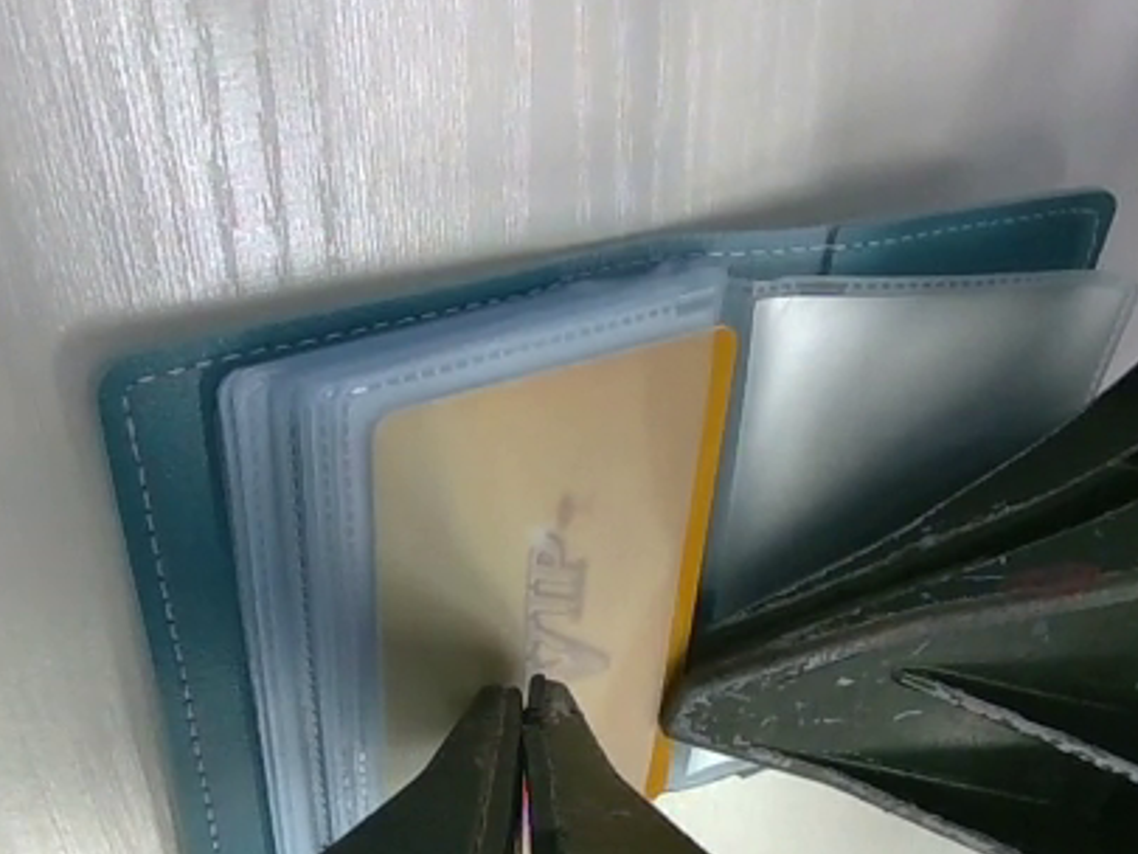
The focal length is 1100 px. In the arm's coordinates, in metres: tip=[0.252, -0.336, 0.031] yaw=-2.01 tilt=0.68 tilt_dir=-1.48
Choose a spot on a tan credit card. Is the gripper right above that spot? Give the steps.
Tan credit card: at (529, 509)
Spot straight below the gripper: (456, 651)
Gap right in the picture ≈ 0.005 m
Gap up in the picture ≈ 0.027 m
Picture right, in the arm's axes = (cos(yaw), sin(yaw)) = (cos(-2.01), sin(-2.01)) = (-0.425, -0.905)
Picture up, in the arm's axes = (-sin(yaw), cos(yaw)) = (0.905, -0.425)
Move = gap right · picture right + gap up · picture up = 0.005 · (-0.425, -0.905) + 0.027 · (0.905, -0.425) = (0.022, -0.016) m
Goal = tip + move = (0.252, -0.336) + (0.022, -0.016) = (0.274, -0.352) m
Distance to move = √(0.022² + (-0.016)²) = 0.027 m
Lined up (within 0.02 m)? 0.027 ≥ 0.02, so no
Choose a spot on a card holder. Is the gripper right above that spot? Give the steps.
Card holder: at (178, 596)
Spot straight below the gripper: (456, 651)
Gap right in the picture ≈ -0.038 m
Gap up in the picture ≈ 0.024 m
Picture right, in the arm's axes = (cos(yaw), sin(yaw)) = (cos(-2.01), sin(-2.01)) = (-0.425, -0.905)
Picture up, in the arm's axes = (-sin(yaw), cos(yaw)) = (0.905, -0.425)
Move = gap right · picture right + gap up · picture up = -0.038 · (-0.425, -0.905) + 0.024 · (0.905, -0.425) = (0.038, 0.024) m
Goal = tip + move = (0.252, -0.336) + (0.038, 0.024) = (0.290, -0.312) m
Distance to move = √(0.038² + 0.024²) = 0.045 m
Lined up (within 0.02 m)? 0.045 ≥ 0.02, so no
